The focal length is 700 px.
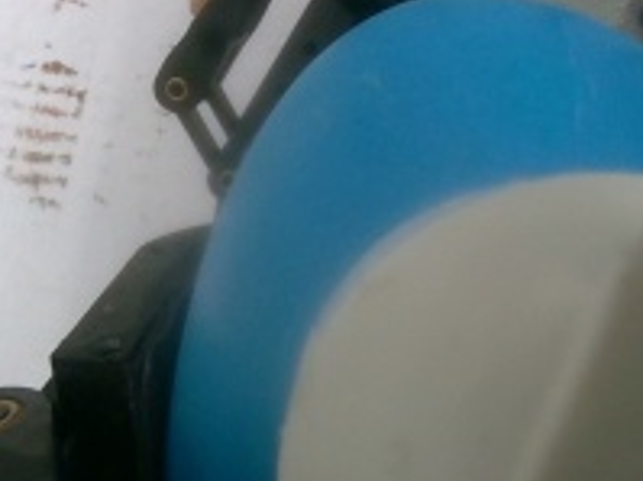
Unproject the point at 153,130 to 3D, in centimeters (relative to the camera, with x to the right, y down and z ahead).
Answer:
(-8.4, -5.5, 35.3)

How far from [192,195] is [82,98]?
2.83 inches

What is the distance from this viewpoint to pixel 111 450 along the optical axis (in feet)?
0.274

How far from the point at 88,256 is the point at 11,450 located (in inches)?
11.56

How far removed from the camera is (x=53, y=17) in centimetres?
34.7

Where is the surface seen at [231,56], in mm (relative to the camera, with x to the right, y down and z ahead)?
(-19, -39, 150)

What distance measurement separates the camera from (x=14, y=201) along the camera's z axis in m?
0.353

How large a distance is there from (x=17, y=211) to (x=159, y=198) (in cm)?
7.0

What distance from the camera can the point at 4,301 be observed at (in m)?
0.357

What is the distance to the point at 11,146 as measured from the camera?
1.152ft

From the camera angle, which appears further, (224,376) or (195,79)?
(195,79)

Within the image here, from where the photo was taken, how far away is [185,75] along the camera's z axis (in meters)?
0.147

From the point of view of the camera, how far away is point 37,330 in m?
0.358

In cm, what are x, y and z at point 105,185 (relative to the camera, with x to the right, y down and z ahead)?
(-10.8, -2.8, 35.4)

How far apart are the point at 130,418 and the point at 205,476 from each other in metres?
0.011

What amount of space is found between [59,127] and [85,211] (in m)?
0.043

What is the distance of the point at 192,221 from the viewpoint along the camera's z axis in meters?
0.357

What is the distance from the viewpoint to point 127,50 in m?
0.350
